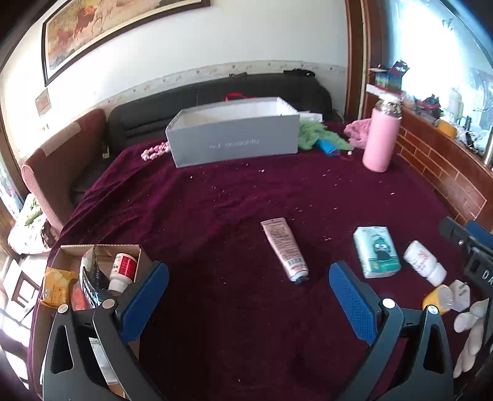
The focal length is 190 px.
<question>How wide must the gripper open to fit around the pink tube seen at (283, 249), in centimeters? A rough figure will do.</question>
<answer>Looks like 3 centimeters.</answer>
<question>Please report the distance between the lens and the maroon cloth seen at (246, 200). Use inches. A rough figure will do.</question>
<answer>The maroon cloth seen at (246, 200) sits about 12 inches away.</answer>
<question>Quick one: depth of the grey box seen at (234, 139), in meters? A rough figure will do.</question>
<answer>Looks like 0.38 meters.</answer>
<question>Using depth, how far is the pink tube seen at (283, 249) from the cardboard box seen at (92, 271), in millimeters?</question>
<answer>253 millimeters</answer>
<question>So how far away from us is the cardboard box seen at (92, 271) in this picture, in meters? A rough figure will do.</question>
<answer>Roughly 0.17 meters from the viewpoint.</answer>
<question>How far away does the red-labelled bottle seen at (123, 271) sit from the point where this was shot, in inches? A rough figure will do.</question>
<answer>It's 8 inches away.</answer>
